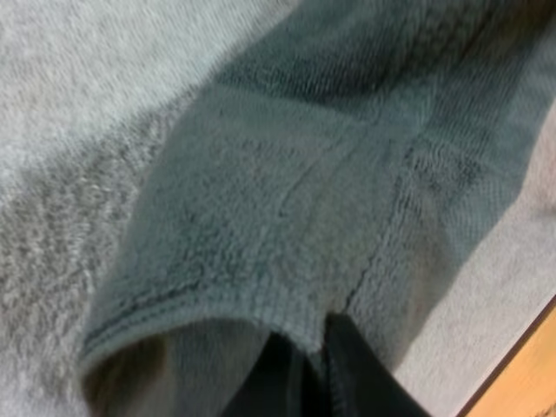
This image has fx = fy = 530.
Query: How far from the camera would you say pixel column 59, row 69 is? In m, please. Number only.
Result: 0.215
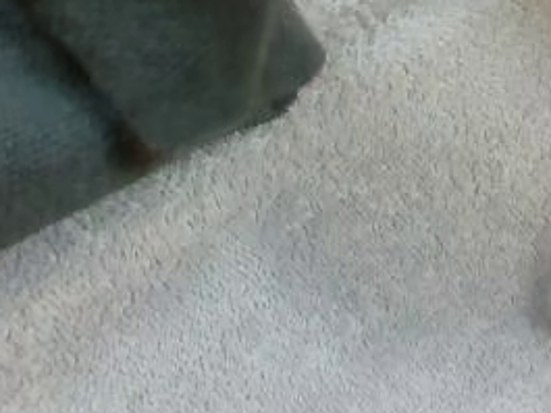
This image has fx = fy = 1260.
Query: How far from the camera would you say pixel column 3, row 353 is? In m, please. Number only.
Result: 0.316
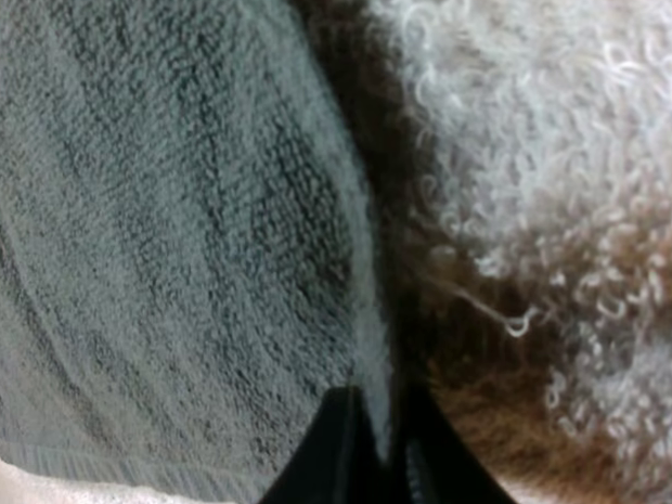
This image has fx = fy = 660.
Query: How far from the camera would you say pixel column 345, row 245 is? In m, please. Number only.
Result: 0.113
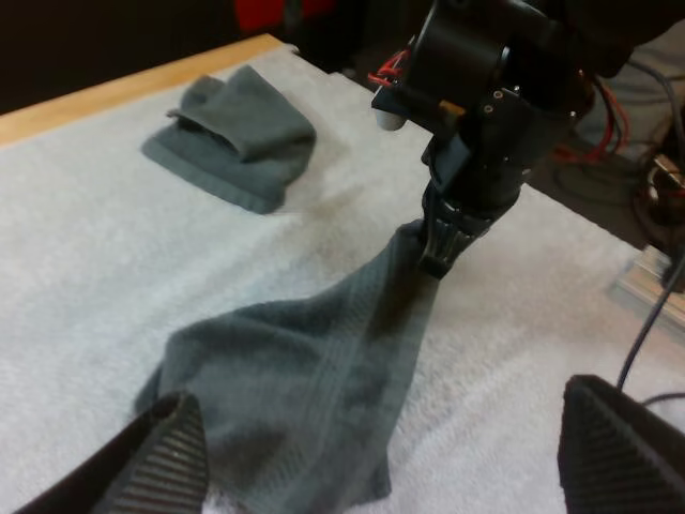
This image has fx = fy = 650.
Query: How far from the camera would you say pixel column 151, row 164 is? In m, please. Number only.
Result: 0.654
